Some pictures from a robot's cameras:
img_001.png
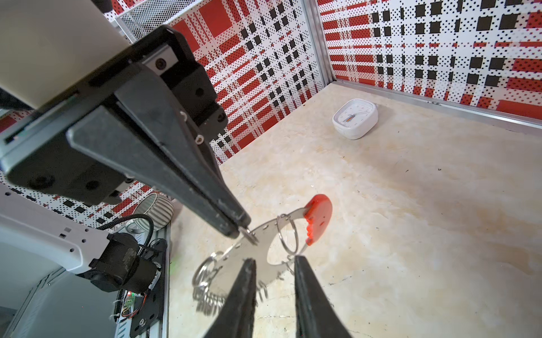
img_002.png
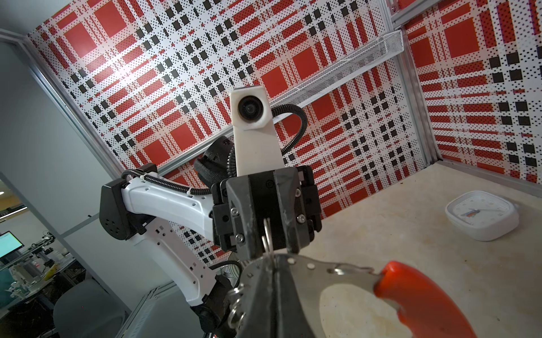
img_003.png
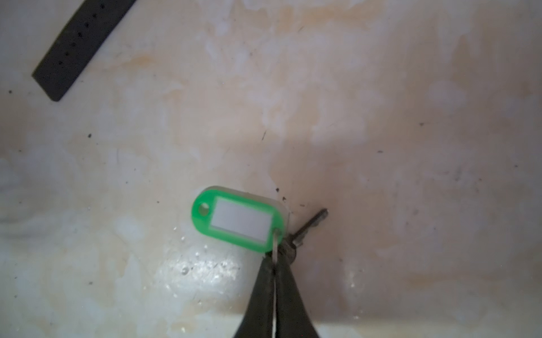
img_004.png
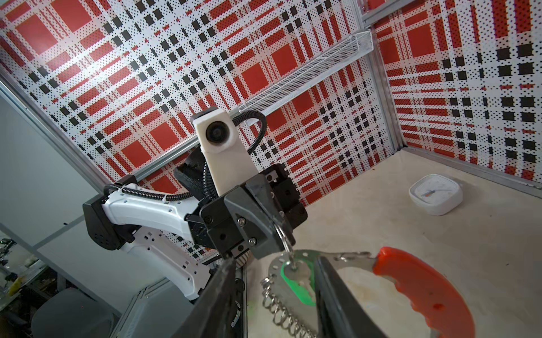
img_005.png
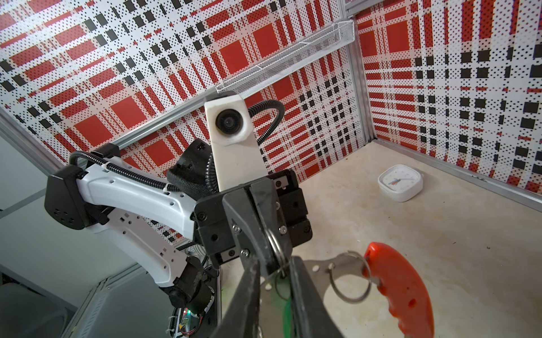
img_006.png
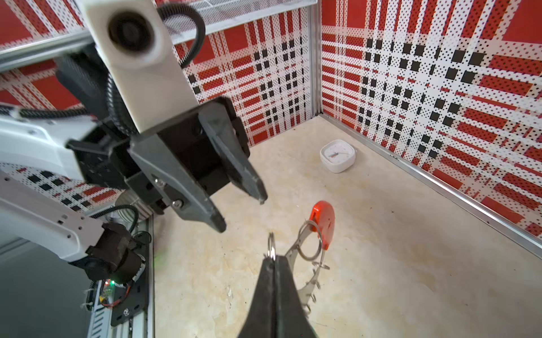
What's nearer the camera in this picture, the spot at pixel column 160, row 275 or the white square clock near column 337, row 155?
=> The spot at pixel column 160, row 275.
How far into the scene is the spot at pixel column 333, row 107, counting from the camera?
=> Approx. 80 cm.
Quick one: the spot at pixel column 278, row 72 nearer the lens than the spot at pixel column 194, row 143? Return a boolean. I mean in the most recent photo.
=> False
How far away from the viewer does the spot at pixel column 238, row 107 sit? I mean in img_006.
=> Approx. 71 cm.
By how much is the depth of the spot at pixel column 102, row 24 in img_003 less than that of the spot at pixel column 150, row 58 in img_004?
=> 48 cm.
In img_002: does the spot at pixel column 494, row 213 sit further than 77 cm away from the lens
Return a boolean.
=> False
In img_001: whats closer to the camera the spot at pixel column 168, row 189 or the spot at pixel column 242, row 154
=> The spot at pixel column 168, row 189.
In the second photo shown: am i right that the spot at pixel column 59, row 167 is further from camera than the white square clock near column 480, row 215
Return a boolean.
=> True
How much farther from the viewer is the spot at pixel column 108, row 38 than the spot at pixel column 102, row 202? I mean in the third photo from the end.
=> Approx. 18 cm.
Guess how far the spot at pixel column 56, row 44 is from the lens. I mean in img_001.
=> Approx. 8 cm.
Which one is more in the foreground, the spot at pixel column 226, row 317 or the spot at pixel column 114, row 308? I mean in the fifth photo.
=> The spot at pixel column 226, row 317.
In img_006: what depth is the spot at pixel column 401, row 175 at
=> Approx. 54 cm.
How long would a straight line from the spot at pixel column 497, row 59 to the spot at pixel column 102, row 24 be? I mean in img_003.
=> Approx. 20 cm.
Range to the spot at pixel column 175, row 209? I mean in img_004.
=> Approx. 34 cm.
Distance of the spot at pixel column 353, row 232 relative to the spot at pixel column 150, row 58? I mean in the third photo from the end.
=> Approx. 78 cm.
